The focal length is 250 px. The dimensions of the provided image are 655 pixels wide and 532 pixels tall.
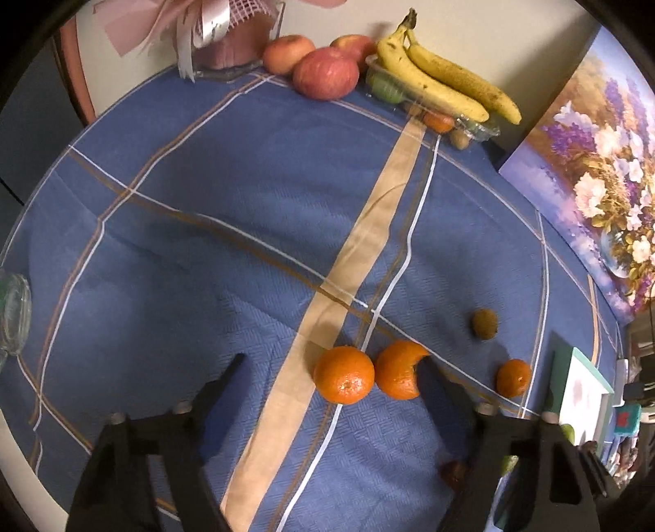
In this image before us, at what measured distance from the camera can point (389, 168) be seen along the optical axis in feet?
0.719

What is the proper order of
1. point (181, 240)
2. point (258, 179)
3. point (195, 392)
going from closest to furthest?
point (195, 392)
point (181, 240)
point (258, 179)

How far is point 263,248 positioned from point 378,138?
17.7cm

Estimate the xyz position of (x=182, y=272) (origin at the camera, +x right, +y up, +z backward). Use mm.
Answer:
(-103, 10, -152)

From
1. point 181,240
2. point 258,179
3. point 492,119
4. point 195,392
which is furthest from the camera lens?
point 492,119

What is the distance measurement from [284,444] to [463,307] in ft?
0.572

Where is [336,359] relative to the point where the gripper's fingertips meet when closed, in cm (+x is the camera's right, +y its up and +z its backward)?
(0.3, -0.6, -0.7)

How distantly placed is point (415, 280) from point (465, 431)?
0.137 meters

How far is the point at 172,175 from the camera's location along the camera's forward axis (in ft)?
0.560

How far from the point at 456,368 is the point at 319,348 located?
112 mm

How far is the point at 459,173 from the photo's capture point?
24.7cm

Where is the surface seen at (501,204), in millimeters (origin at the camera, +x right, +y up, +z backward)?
(215, 106, -251)

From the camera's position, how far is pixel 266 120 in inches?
8.27

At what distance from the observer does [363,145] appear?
22.3 centimetres

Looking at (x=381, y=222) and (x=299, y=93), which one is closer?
(x=381, y=222)

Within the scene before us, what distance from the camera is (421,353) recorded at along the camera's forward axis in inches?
5.77

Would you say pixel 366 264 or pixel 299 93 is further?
pixel 299 93

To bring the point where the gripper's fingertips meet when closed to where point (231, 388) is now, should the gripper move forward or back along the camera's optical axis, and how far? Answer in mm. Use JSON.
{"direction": "back", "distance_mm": 42}

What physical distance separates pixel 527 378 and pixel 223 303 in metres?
0.253

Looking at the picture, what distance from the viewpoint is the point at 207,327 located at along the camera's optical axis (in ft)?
0.481

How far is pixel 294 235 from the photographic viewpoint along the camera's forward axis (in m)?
0.176

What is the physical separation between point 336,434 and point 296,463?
0.110 ft

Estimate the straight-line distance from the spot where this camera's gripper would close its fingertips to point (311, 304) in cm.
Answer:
4.4

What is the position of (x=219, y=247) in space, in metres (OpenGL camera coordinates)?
(-0.078, 0.028, -0.162)

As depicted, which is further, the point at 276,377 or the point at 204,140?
the point at 204,140

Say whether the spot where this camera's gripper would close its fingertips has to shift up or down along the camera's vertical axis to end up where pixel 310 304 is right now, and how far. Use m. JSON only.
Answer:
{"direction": "up", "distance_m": 0.024}

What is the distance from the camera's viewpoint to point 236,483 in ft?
0.393
